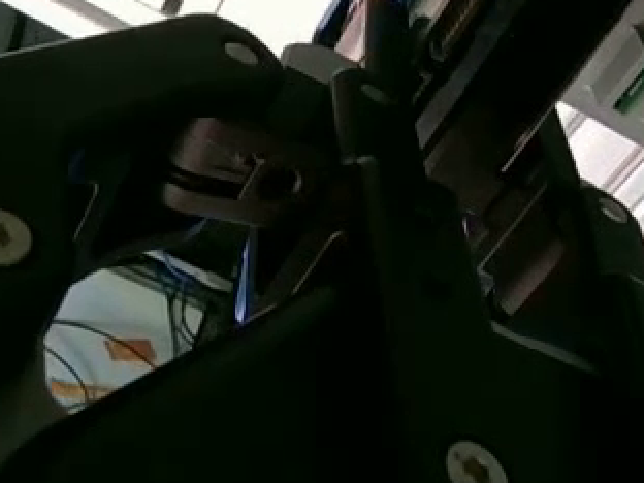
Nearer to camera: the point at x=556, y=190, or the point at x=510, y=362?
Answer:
the point at x=510, y=362
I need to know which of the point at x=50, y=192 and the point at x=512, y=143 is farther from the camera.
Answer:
the point at x=512, y=143
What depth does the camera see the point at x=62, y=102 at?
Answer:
around 0.091 m
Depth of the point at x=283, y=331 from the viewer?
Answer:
around 0.083 m
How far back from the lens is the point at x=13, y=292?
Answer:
around 0.071 m
